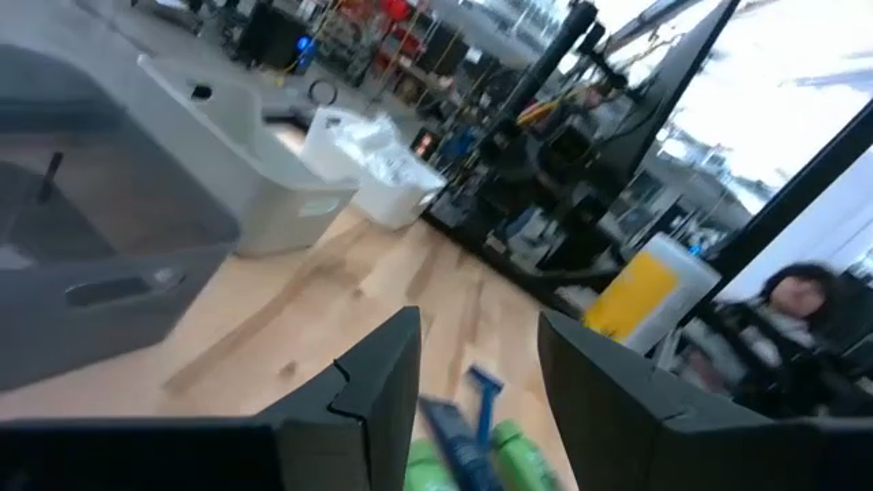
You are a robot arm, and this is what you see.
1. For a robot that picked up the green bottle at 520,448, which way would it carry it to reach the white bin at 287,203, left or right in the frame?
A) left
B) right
A
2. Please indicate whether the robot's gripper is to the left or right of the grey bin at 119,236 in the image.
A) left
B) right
B
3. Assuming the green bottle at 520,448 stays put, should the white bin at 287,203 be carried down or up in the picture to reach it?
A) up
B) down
B
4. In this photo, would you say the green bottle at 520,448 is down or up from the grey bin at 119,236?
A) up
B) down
B
